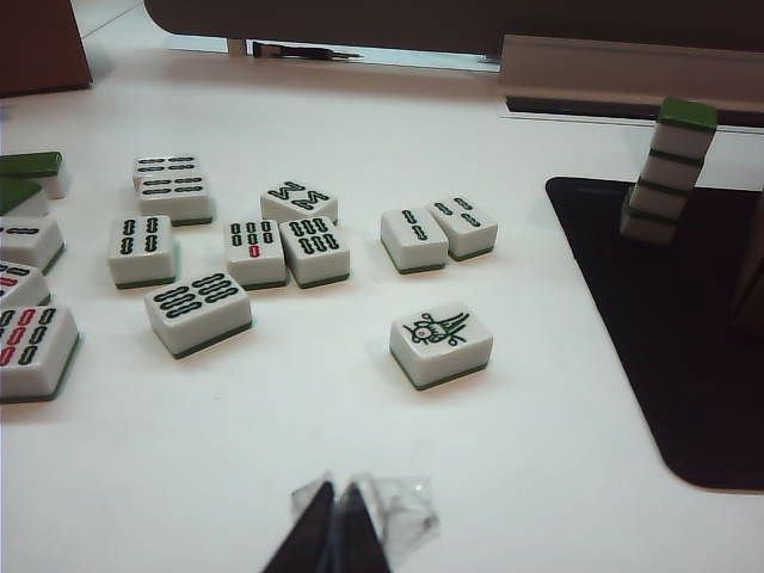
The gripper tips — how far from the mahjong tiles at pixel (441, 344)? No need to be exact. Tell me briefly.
That's about 17 centimeters.
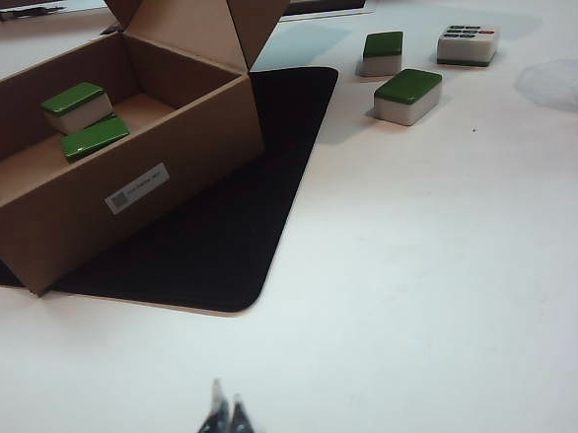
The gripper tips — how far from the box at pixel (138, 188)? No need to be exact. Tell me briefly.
That's about 21 centimeters.
